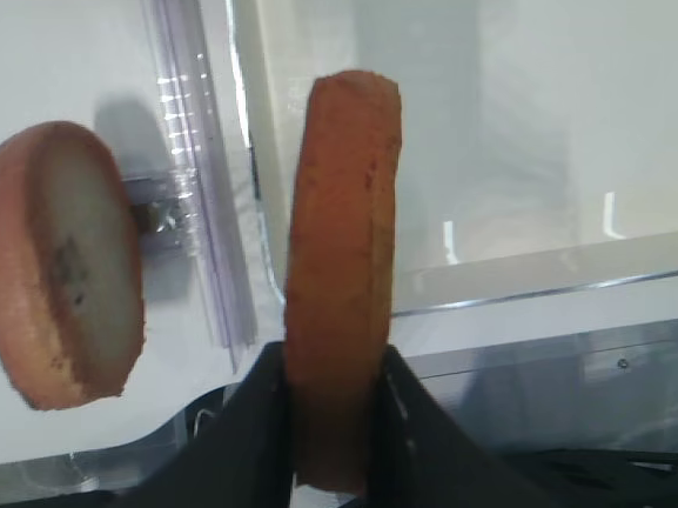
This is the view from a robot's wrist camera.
1. distance from camera to pixel 519,189 in centimetres? Number only.
26.1
2. I need to know which is nearer the camera, pixel 40,4 or pixel 180,373.
pixel 40,4
3. From the camera's point of view, is pixel 427,28 more than 15 cm away?
Yep
